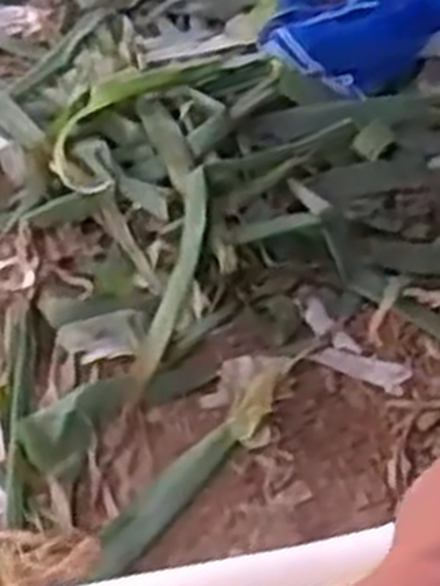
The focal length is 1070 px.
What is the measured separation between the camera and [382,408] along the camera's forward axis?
1.014 meters

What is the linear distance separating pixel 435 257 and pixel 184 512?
376 millimetres

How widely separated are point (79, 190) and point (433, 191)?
0.380m

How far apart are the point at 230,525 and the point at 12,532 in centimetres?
18.0

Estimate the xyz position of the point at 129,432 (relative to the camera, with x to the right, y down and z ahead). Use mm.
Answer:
(-80, 124, 994)

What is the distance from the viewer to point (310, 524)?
3.044ft

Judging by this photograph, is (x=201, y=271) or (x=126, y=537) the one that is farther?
(x=201, y=271)

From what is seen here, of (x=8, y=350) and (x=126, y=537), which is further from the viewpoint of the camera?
(x=8, y=350)

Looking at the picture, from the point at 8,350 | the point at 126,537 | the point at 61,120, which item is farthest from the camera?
the point at 61,120

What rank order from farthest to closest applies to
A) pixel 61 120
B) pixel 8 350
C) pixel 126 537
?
pixel 61 120
pixel 8 350
pixel 126 537

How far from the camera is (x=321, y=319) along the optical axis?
107.2 centimetres

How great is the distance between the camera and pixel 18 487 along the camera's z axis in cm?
95.8

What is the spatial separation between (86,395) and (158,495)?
0.111m

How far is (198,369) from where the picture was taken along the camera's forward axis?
1062mm

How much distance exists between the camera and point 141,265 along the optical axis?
1088 millimetres

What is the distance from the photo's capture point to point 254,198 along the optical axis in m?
1.118

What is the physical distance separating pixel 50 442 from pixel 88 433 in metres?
0.034

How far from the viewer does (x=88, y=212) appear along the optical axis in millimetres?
1135

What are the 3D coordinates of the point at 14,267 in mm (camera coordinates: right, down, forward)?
(-210, -27, 1121)

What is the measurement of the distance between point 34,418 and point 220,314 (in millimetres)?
208

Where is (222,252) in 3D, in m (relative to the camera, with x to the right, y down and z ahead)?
(0.002, -0.040, 1.067)

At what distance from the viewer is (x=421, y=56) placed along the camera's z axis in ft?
4.170
